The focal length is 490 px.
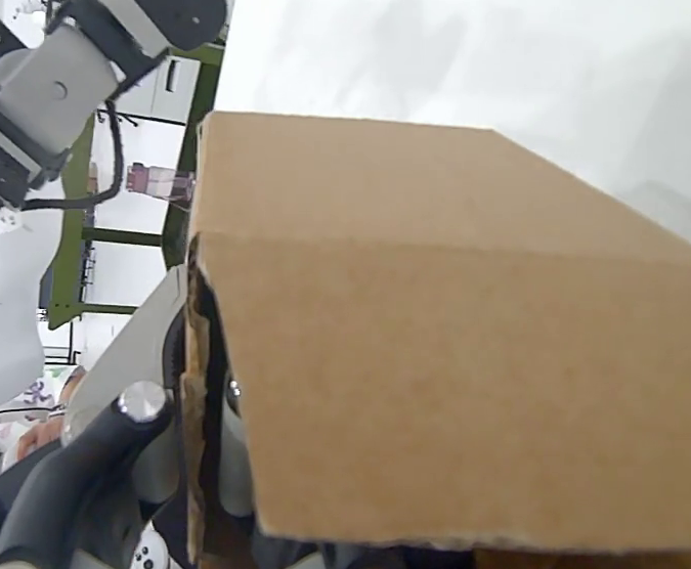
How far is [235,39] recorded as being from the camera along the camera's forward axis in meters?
0.49

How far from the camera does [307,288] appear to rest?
0.07m

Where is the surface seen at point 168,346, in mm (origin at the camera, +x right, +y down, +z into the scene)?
(-35, 12, 93)

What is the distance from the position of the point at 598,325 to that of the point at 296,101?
354mm

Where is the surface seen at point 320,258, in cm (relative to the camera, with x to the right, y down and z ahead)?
(-0.4, -0.4, 7.0)

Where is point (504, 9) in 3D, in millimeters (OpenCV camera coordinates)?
(69, -122, 226)

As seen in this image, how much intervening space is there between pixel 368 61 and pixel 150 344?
266 mm

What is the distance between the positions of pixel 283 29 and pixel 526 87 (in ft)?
0.85

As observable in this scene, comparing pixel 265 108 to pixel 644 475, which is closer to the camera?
pixel 644 475

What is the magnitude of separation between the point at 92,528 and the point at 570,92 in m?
0.21

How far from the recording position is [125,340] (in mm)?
94

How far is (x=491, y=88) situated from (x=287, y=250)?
0.646 ft

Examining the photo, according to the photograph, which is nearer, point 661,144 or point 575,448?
point 575,448

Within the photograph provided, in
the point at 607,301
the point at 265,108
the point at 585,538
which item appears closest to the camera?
the point at 585,538

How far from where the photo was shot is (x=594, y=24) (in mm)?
193

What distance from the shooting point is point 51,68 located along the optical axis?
193mm

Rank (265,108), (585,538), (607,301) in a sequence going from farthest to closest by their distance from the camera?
(265,108) → (607,301) → (585,538)

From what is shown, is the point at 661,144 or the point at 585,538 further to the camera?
the point at 661,144

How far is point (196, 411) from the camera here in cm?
8.1

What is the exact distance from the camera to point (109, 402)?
3.25 inches

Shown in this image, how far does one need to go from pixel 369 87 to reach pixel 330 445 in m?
0.29

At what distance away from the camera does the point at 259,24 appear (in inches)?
17.31

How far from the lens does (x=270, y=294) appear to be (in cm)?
6.3
